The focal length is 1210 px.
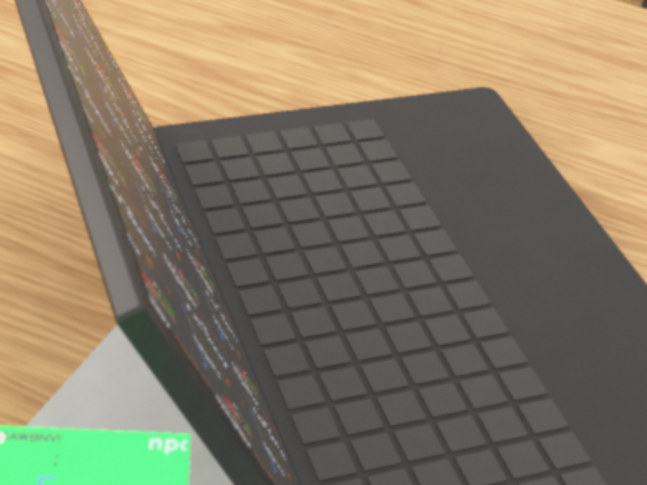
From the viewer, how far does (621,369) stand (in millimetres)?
533

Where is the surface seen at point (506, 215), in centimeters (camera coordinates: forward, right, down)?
(60.8, 9.2, -1.4)

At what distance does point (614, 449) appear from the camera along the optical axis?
1.631ft

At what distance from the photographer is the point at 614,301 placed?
0.567m

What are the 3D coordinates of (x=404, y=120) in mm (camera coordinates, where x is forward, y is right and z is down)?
(662, 44, -66)

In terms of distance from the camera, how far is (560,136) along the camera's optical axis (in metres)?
0.689

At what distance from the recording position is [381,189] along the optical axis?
0.614 metres

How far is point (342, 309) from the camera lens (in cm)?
54.3

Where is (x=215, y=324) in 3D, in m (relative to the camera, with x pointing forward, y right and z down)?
(0.439, -0.040, 0.030)

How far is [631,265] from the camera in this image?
588 mm

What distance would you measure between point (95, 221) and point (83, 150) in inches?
1.15

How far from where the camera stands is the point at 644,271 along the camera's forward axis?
1.988ft

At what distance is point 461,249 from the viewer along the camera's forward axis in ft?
1.917

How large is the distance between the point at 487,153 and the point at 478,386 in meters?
0.172

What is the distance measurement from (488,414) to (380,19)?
34.1 cm
